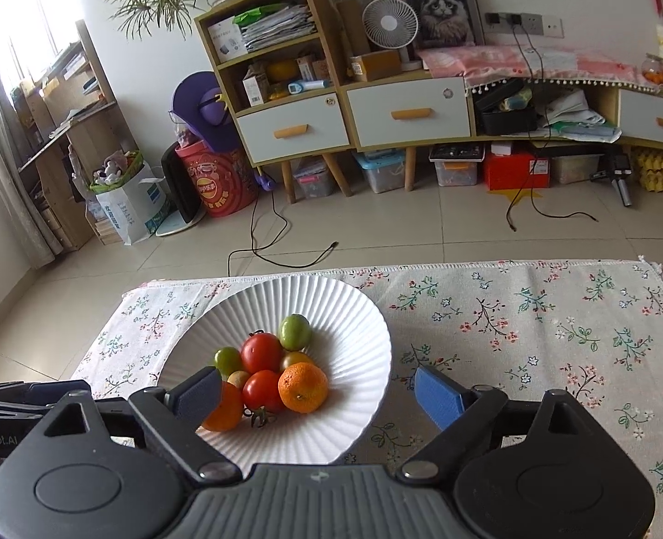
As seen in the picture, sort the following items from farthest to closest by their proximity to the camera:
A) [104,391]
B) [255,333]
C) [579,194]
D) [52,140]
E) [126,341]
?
[52,140], [579,194], [126,341], [104,391], [255,333]

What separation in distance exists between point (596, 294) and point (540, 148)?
85.4cm

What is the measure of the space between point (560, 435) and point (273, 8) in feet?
3.715

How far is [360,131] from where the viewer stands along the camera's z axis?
1015 millimetres

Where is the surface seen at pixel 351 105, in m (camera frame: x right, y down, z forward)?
(0.063, -0.498, 0.961)

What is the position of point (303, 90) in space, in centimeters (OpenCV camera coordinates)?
(-8.6, -57.5, 99.5)

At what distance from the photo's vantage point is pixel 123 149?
151.6 cm

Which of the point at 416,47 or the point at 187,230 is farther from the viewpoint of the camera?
the point at 187,230

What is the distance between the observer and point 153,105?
4.293ft

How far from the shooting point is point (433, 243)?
0.908 meters

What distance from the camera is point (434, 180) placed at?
3.806 ft

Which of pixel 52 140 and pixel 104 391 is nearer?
pixel 104 391

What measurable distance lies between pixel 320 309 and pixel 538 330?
0.197 m

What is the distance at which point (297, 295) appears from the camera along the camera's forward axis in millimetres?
319

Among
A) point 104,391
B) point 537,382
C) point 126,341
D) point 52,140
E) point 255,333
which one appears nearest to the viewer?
point 537,382

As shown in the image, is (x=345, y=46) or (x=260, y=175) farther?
(x=260, y=175)

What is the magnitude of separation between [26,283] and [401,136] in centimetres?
234.4

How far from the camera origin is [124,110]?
53.38 inches

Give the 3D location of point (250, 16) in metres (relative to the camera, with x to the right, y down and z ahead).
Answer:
(-0.234, -0.772, 0.810)

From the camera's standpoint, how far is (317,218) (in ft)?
3.802

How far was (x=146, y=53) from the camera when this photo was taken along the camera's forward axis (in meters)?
1.121

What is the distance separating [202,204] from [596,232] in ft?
4.862

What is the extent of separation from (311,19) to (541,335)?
0.985 meters
